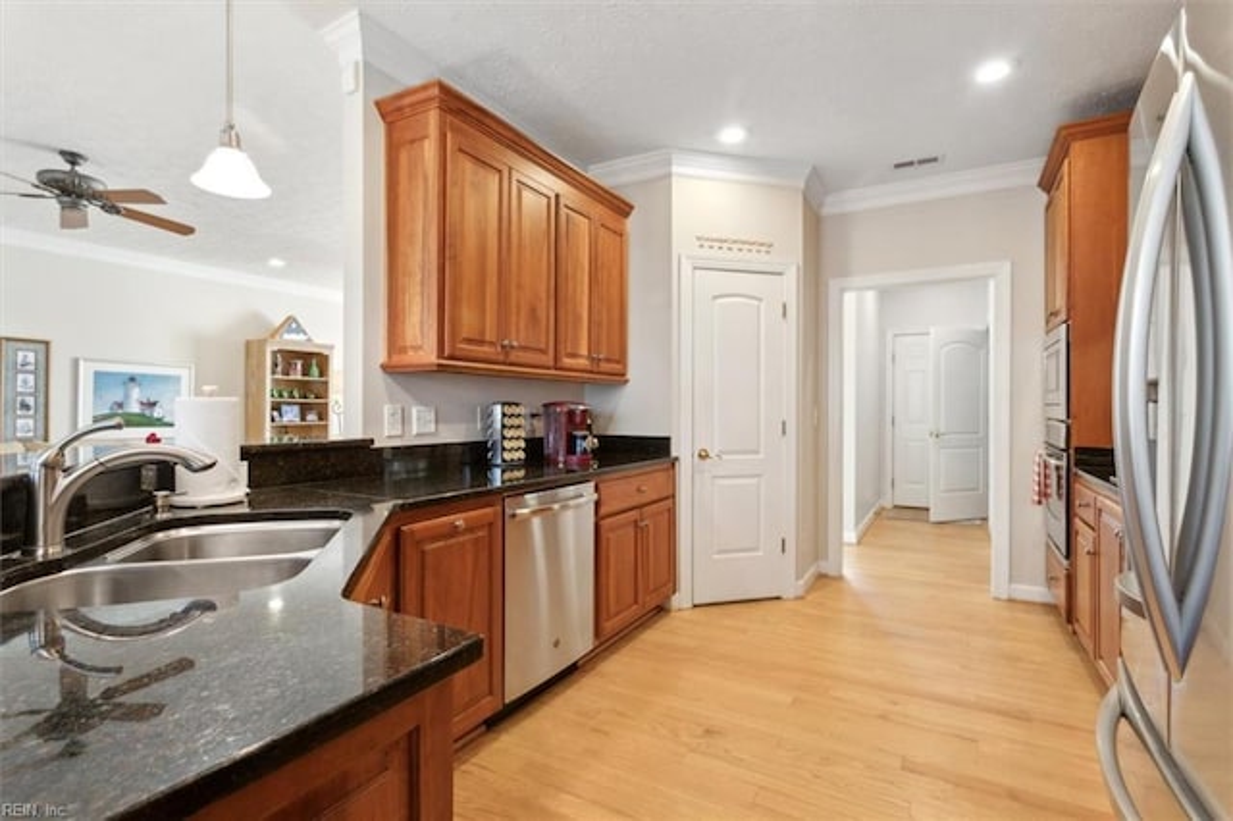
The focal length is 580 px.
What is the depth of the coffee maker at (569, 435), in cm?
300.8
